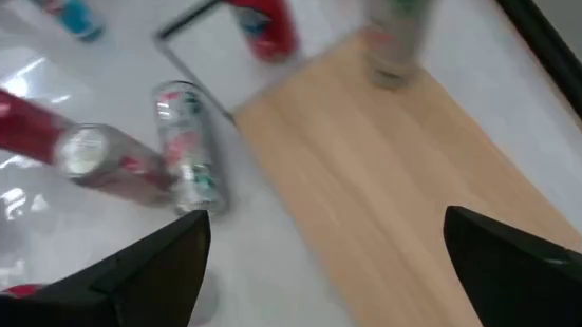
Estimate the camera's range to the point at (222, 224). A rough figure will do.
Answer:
Depth: 403 mm.
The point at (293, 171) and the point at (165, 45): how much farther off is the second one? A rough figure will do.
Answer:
143 mm farther.
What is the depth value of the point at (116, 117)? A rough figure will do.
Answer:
I'd estimate 482 mm.
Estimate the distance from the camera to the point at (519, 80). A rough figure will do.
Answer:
That's 381 mm.
